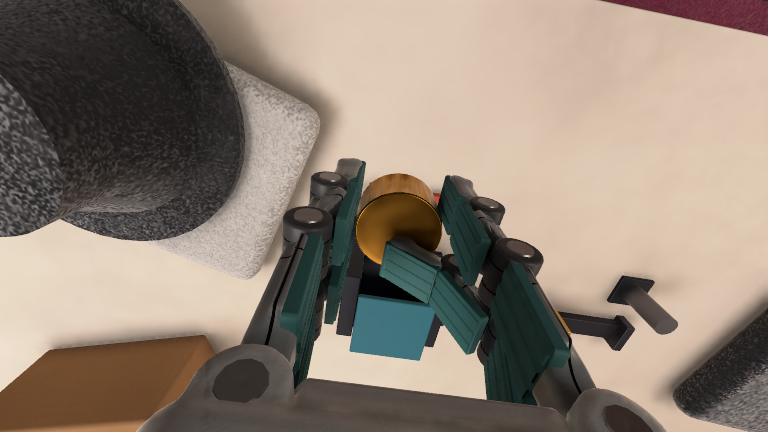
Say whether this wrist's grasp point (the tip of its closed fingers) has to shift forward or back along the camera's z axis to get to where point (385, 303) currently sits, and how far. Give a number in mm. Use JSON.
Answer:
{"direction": "forward", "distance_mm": 288}

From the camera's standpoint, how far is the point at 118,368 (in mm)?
603

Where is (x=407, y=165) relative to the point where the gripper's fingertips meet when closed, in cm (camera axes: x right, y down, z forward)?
(2.9, -8.4, 33.7)

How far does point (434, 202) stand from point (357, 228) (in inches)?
1.54

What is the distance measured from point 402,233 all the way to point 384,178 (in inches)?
1.19

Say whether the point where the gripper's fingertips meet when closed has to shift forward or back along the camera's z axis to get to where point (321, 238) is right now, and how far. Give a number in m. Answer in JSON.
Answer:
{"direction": "back", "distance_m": 0.060}

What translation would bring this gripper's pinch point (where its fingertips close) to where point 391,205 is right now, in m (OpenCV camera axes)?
(-0.003, -0.011, -0.004)

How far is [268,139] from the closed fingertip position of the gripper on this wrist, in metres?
0.33

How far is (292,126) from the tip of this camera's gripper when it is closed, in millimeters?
312

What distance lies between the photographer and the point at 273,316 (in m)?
0.06

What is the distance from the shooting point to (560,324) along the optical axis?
2.87 inches

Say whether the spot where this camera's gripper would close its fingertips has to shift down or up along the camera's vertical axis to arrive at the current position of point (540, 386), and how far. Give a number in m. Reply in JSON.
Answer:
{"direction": "down", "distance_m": 0.031}

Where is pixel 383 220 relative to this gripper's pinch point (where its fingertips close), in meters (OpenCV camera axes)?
(-0.007, -0.004, 0.000)

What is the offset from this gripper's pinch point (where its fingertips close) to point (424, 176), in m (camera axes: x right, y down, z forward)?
(0.057, -0.068, 0.345)

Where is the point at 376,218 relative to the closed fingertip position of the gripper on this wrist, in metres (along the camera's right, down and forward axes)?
(-0.010, -0.005, -0.001)

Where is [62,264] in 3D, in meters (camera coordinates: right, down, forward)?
(-0.591, 0.089, 0.582)

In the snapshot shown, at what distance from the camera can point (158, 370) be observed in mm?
584

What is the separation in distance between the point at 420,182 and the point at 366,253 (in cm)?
4.5

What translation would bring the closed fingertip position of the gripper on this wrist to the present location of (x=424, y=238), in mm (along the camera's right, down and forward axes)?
(13, 5, 4)

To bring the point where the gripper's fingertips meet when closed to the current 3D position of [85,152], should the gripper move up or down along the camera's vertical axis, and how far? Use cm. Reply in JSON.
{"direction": "up", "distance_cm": 6.4}
